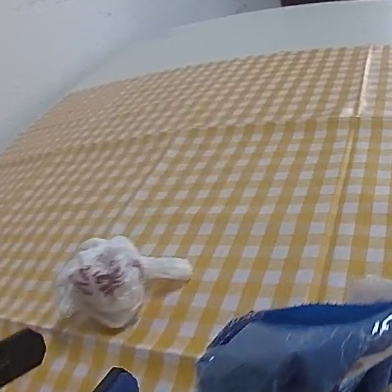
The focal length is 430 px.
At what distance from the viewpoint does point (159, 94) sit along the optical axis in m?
0.64

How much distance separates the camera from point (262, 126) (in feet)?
1.41

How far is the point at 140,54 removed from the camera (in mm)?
932

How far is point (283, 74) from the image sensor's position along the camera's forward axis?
0.55 metres

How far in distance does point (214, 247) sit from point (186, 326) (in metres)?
0.07

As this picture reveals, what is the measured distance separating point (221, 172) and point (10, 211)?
0.894ft

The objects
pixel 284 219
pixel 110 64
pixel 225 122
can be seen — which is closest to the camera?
pixel 284 219

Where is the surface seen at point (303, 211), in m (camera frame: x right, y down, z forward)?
(0.079, 0.011, 0.307)

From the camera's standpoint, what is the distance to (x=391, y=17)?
684 millimetres

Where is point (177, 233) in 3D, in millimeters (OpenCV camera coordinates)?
(-15, 29, 335)

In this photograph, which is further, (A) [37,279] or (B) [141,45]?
(B) [141,45]

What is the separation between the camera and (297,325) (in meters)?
0.14

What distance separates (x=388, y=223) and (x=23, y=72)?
0.79m

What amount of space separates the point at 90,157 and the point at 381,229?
36.8 centimetres

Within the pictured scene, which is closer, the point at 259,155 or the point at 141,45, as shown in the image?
the point at 259,155

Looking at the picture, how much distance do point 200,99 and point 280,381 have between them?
0.47 m

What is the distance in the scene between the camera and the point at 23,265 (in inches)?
14.99

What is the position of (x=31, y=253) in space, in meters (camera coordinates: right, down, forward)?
(-0.163, 0.050, 0.390)

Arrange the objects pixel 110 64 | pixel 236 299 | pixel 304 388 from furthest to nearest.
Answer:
pixel 110 64
pixel 236 299
pixel 304 388

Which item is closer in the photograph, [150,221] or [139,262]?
[139,262]

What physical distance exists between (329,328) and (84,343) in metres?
0.20

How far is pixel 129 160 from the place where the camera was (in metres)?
0.48

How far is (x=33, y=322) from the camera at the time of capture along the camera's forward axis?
306 millimetres
